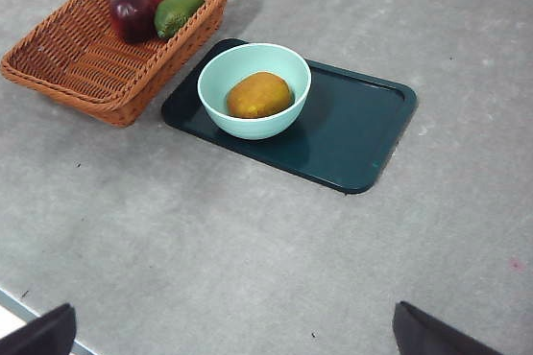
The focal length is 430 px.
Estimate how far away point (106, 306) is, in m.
0.401
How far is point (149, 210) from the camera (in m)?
0.454
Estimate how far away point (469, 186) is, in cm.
42.8
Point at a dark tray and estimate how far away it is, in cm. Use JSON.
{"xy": [351, 129], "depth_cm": 48.0}
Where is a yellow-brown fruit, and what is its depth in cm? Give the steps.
Position in the image: (260, 95)
Edges: (226, 106), (288, 85)
Apparent span = sqrt((288 - 226)**2 + (106 - 85)**2) = 65 px
Actual span ~ 7.1 cm
Depth = focal length * actual span / apparent span = 430 * 7.1 / 65 = 47.0 cm
